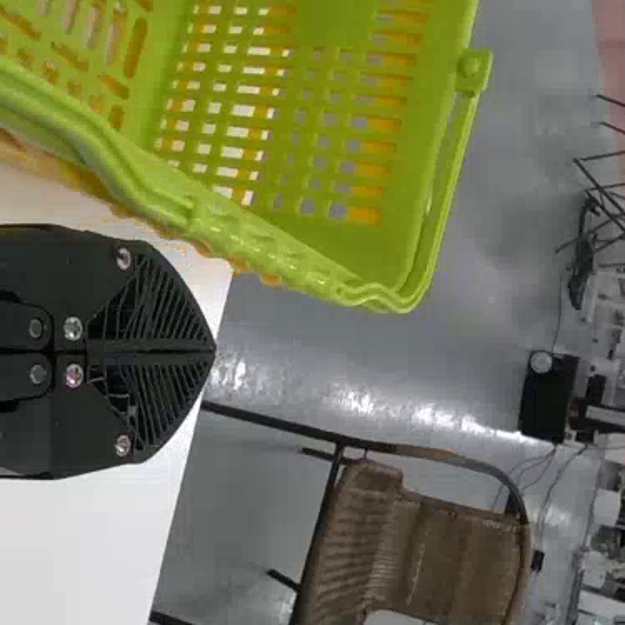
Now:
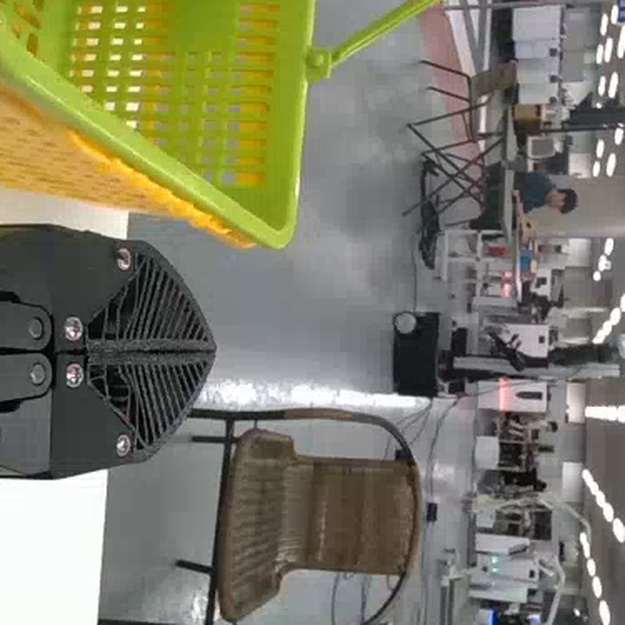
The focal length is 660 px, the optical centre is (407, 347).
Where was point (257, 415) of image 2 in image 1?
[368, 445]
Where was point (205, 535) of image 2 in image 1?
[298, 553]
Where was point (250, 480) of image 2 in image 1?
[350, 511]
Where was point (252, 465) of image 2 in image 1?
[355, 495]
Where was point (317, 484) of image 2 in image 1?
[420, 525]
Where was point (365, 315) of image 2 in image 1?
[501, 349]
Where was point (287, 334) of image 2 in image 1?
[416, 358]
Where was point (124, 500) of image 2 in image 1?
[219, 501]
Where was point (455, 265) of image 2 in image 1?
[603, 309]
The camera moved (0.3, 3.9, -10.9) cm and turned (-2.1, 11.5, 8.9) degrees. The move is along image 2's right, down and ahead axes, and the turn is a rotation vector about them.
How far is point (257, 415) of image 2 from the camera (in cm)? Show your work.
In image 1: (368, 445)
Lens distortion: small
With the camera's turn undone = (368, 445) rotated by (2.1, -11.5, -8.9) degrees = (247, 438)
Parallax in y = 438 − 415 = 23 px
Pixels from centre = 438 − 347 = 91 px
Depth = (focal length × move down − pixels from centre × move ahead) ÷ parallax = (660 × 3.9 − 91 × (-10.9)) ÷ 23 = (2574 − (-991.9)) ÷ 23 = 3565.9 ÷ 23 = 155.0 cm
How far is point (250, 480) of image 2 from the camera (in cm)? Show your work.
In image 1: (350, 511)
Lens distortion: small
With the camera's turn undone = (350, 511) rotated by (2.1, -11.5, -8.9) degrees = (239, 508)
Parallax in y = 508 − 480 = 28 px
Pixels from centre = 508 − 347 = 161 px
Depth = (focal length × move down − pixels from centre × move ahead) ÷ parallax = (660 × 3.9 − 161 × (-10.9)) ÷ 28 = (2574 − (-1754.9)) ÷ 28 = 4328.9 ÷ 28 = 154.6 cm
